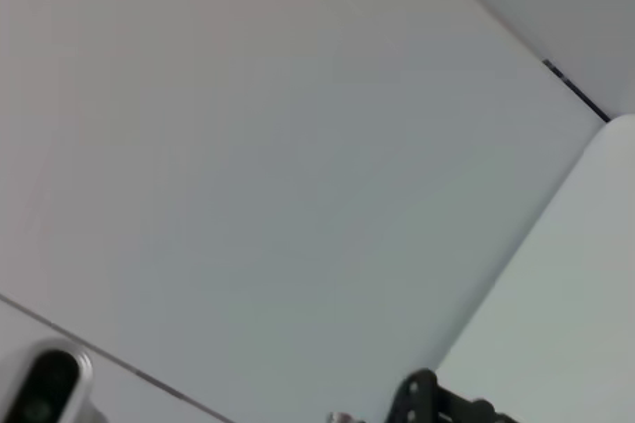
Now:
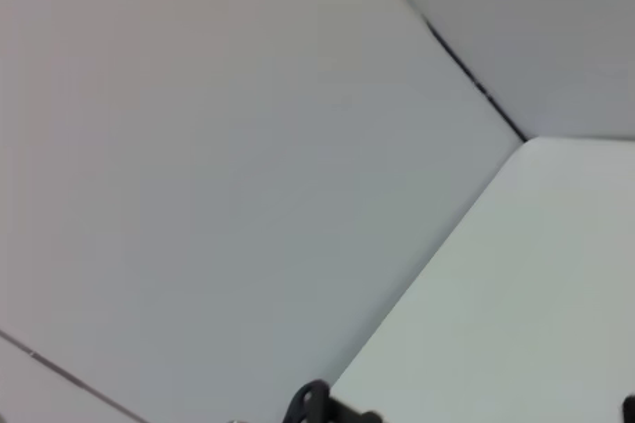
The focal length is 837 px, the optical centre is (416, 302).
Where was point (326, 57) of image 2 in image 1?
[396, 57]
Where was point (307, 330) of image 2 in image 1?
[398, 333]
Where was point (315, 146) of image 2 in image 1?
[392, 147]
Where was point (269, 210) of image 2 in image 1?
[351, 215]
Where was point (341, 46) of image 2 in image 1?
[410, 44]
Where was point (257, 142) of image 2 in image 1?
[334, 148]
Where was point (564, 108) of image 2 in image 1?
out of view
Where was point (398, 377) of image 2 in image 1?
[492, 373]
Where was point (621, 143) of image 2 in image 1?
out of view
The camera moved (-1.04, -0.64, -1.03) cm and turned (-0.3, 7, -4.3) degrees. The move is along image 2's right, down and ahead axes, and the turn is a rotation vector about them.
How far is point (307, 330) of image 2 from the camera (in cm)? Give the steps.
In image 1: (398, 333)
Lens distortion: small
Corrected for the turn = (398, 333) rotated by (0.3, -7, 4.3) degrees = (293, 324)
Parallax in x = 293 - 307 = -14 px
Pixels from centre = 293 - 416 = -123 px
Depth = (focal length · move right - pixels from centre · move ahead) / parallax = (837 · (-1.04) - (-123) · (-1.03)) / (-14) = (-870.48 - 126.69) / (-14) = -997.17 / (-14) = 71.2 cm
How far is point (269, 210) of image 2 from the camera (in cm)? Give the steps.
In image 1: (351, 215)
Lens distortion: small
Corrected for the turn = (351, 215) rotated by (0.3, -7, 4.3) degrees = (254, 200)
Parallax in x = 254 - 269 = -15 px
Pixels from centre = 254 - 416 = -162 px
Depth = (focal length · move right - pixels from centre · move ahead) / parallax = (837 · (-1.04) - (-162) · (-1.03)) / (-15) = (-870.48 - 166.86) / (-15) = -1037.34 / (-15) = 69.2 cm
